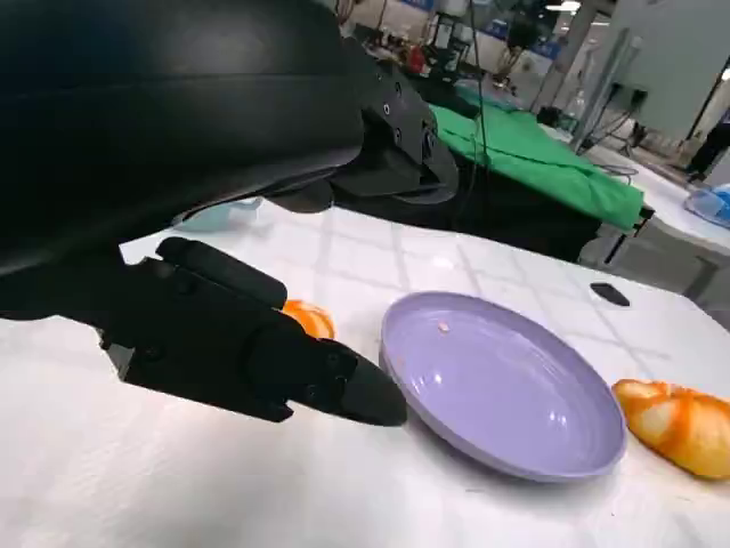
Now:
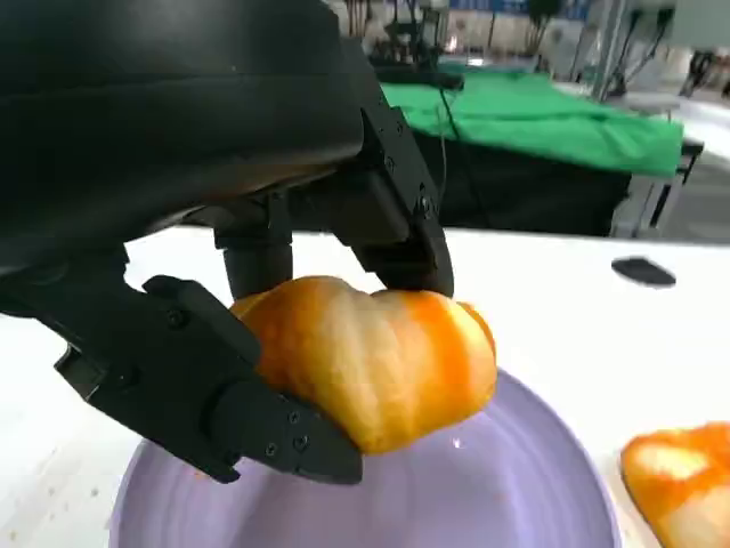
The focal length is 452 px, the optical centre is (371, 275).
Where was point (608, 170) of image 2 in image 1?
[587, 215]
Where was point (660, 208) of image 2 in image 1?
[615, 251]
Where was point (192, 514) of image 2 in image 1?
[405, 379]
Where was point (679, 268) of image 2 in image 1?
[633, 298]
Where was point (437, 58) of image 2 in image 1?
[455, 81]
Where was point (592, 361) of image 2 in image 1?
[586, 342]
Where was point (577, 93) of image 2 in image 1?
[560, 140]
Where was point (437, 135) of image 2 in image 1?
[471, 159]
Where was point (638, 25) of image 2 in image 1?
[616, 96]
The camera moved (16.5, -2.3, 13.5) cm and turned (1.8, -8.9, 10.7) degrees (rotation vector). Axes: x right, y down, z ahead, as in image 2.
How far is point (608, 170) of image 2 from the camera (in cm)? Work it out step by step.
In image 1: (587, 215)
Lens distortion: small
With the camera's turn undone = (587, 215) rotated by (-1.8, 8.9, -10.7) degrees = (664, 175)
Shift in x = 664 − 608 = 56 px
Pixels from centre = 664 − 371 = 293 px
Depth = (focal length × move right − pixels from centre × move ahead) ÷ shift = (452 × 16.5 − 293 × 13.5) ÷ 56 = (7458 − 3955.5) ÷ 56 = 3502.5 ÷ 56 = 62.5 cm
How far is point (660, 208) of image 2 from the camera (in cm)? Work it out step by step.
In image 1: (615, 251)
Lens distortion: small
With the camera's turn undone = (615, 251) rotated by (-1.8, 8.9, -10.7) degrees = (705, 207)
Shift in x = 705 − 660 = 45 px
Pixels from centre = 705 − 371 = 334 px
Depth = (focal length × move right − pixels from centre × move ahead) ÷ shift = (452 × 16.5 − 334 × 13.5) ÷ 45 = (7458 − 4509) ÷ 45 = 2949 ÷ 45 = 65.5 cm
